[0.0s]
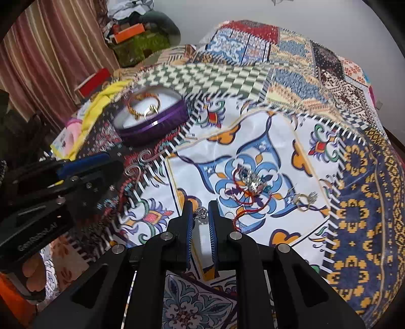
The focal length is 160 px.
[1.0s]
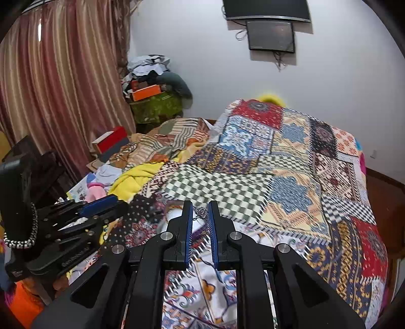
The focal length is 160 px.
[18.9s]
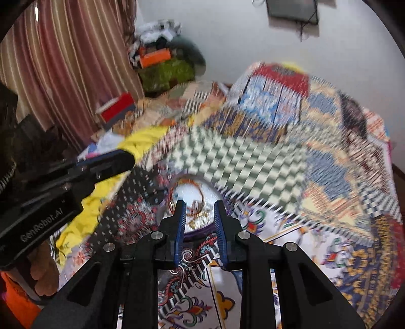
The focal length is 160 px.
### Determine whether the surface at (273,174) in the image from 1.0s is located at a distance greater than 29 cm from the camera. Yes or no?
yes

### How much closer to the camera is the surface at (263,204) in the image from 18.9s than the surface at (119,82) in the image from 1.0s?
127.5 cm

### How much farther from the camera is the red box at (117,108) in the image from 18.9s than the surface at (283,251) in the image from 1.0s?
88.2 cm

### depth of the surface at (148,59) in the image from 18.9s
110.6 cm

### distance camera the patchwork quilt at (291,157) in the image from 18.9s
23.7 cm

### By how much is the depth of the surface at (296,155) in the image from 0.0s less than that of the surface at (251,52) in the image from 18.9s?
89.7 cm

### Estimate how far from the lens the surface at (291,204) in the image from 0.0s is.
12.9 cm

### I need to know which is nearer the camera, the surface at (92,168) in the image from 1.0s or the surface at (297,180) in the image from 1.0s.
the surface at (297,180) in the image from 1.0s

